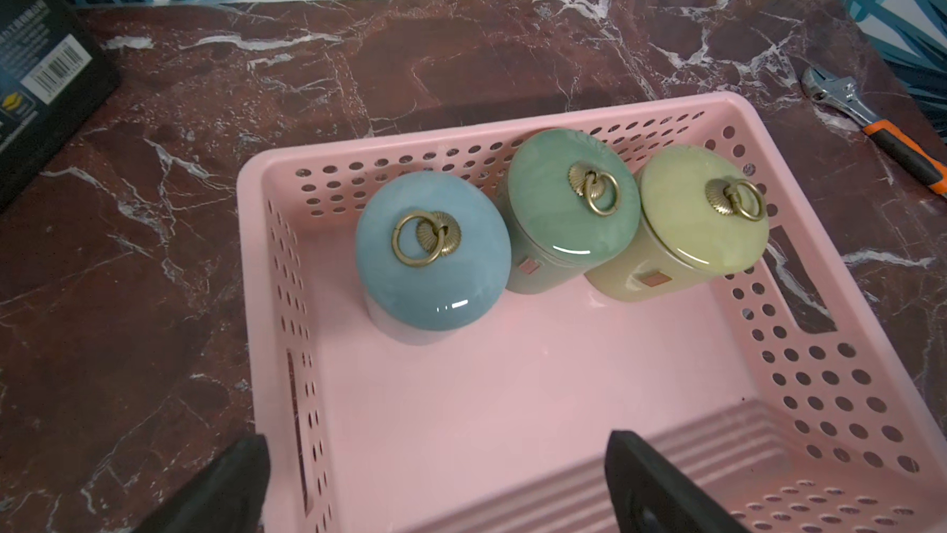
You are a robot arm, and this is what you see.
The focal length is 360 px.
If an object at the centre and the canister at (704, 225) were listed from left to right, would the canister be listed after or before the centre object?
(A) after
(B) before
A

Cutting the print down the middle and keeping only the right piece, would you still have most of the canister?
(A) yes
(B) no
A

